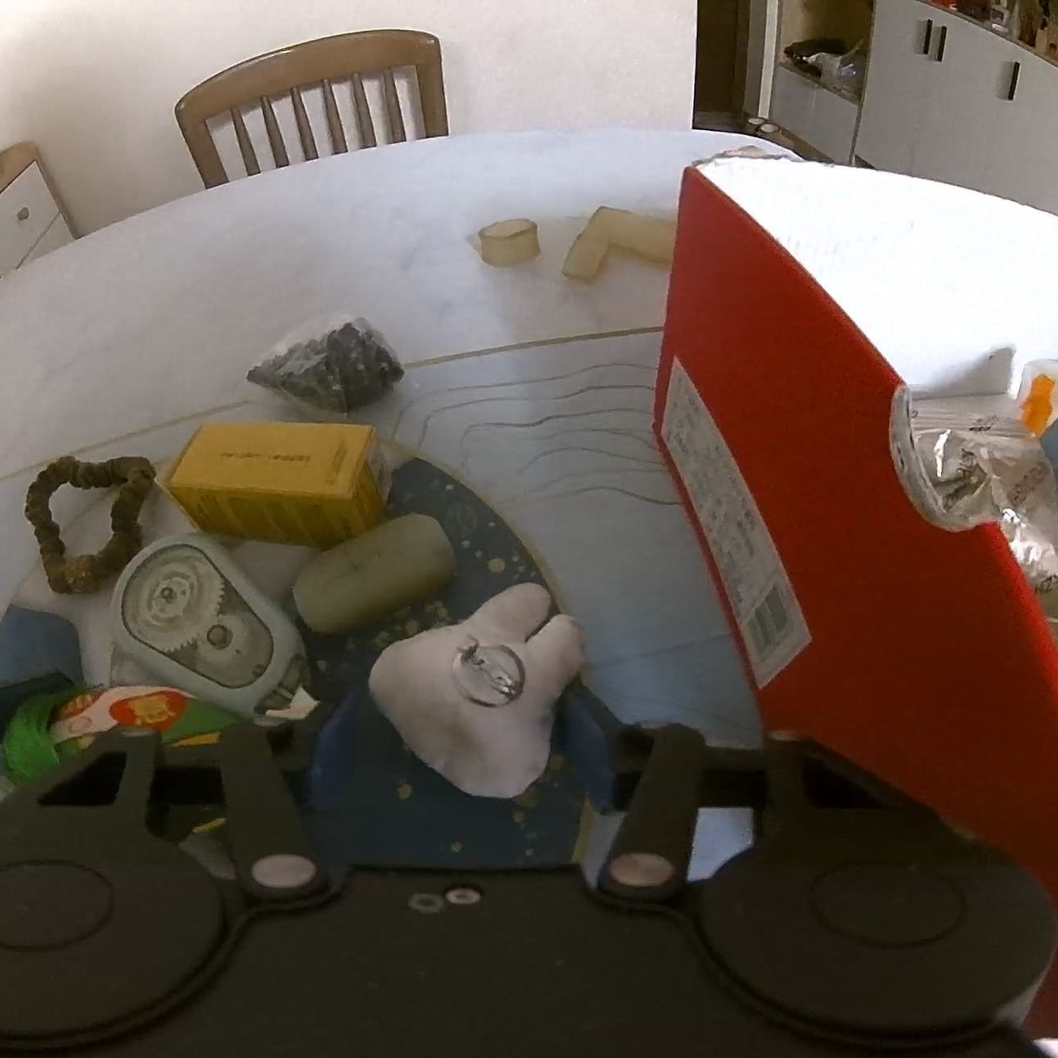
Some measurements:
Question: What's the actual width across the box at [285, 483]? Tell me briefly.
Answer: Maybe 4.1 cm.

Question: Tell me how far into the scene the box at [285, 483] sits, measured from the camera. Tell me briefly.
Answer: About 18.4 cm from the camera.

